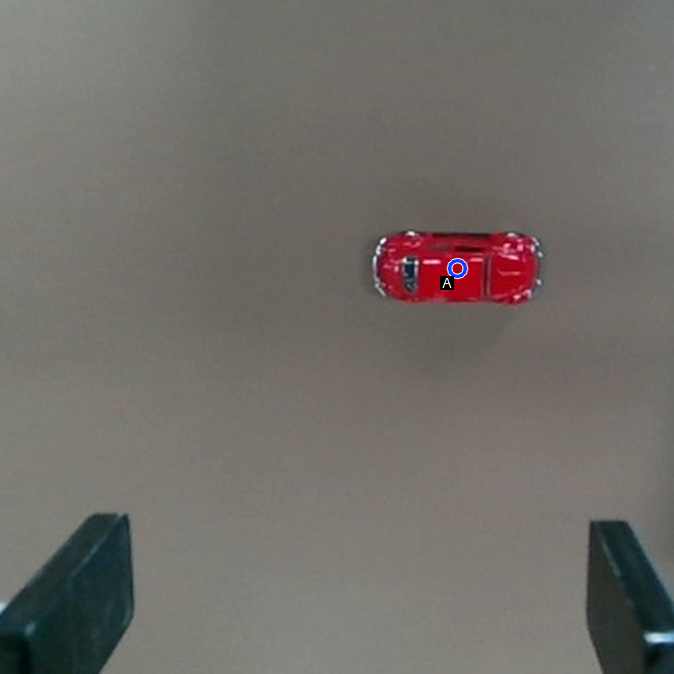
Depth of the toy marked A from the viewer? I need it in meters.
0.504
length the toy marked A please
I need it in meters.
0.111
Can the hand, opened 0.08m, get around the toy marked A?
Yes
